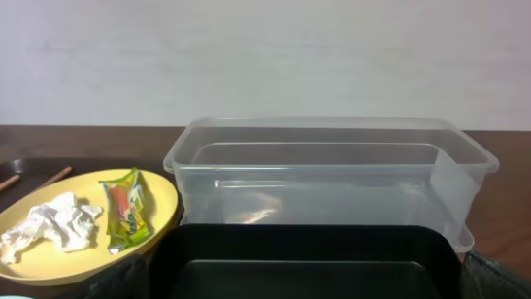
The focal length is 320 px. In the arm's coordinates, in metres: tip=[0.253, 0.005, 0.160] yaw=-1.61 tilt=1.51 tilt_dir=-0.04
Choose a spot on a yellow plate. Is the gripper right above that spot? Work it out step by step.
Yellow plate: at (47, 266)
Spot straight below the gripper: below the picture
Offset right in the picture ≈ -0.244 m
Offset up in the picture ≈ 0.152 m
Picture right, in the arm's axes = (cos(yaw), sin(yaw)) = (cos(-1.61), sin(-1.61)) = (-0.039, -0.999)
Picture up, in the arm's axes = (-sin(yaw), cos(yaw)) = (0.999, -0.039)
Move = offset right · picture right + offset up · picture up = -0.244 · (-0.039, -0.999) + 0.152 · (0.999, -0.039) = (0.161, 0.238) m
Goal = tip + move = (0.253, 0.005) + (0.161, 0.238) = (0.414, 0.243) m
Distance to move = √(0.161² + 0.238²) = 0.287 m
Lined up (within 0.02 m)? 0.287 ≥ 0.02, so no
